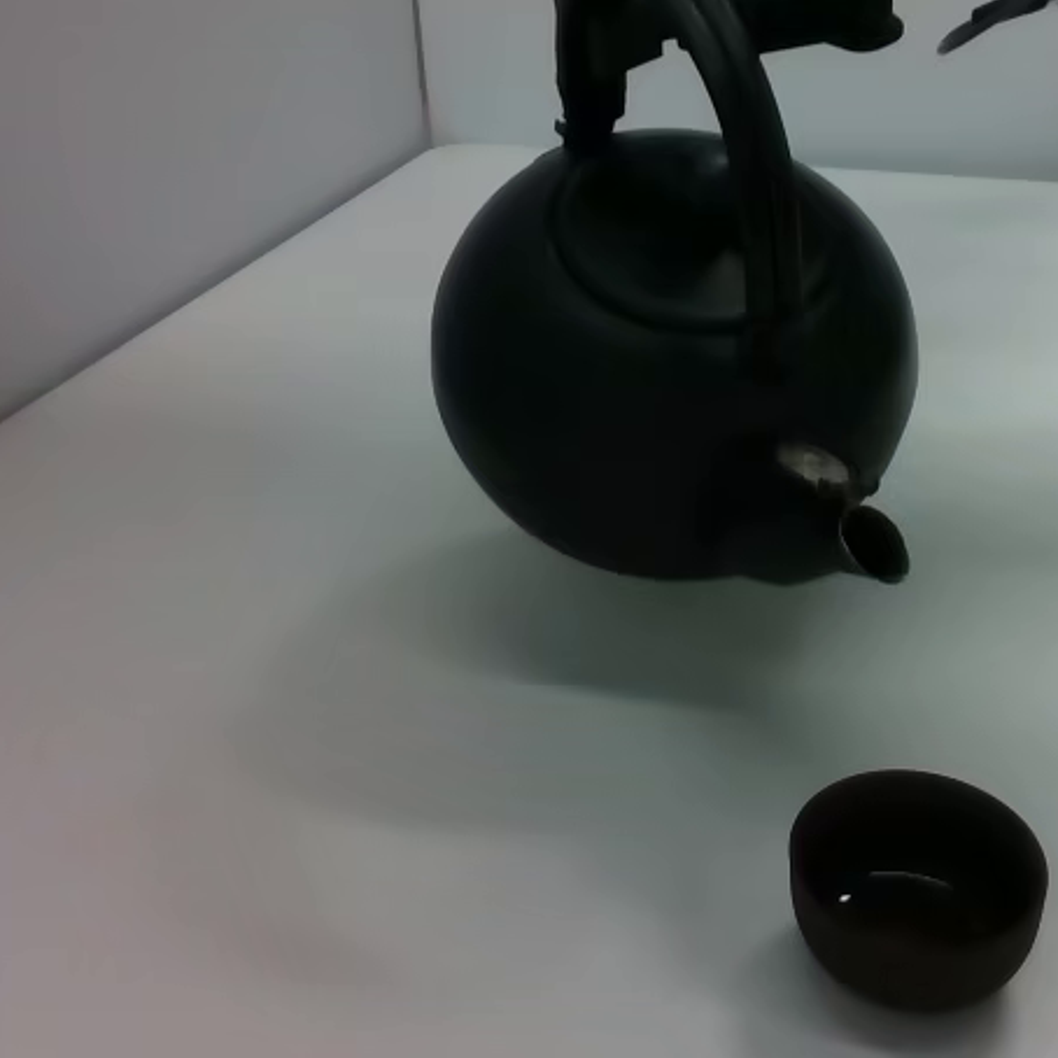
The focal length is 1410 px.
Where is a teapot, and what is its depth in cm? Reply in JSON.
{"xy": [667, 360], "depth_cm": 32.7}
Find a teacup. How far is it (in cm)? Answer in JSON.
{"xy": [917, 884], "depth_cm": 31.7}
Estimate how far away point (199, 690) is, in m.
0.39
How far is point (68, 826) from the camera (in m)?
0.34
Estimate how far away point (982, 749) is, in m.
0.36
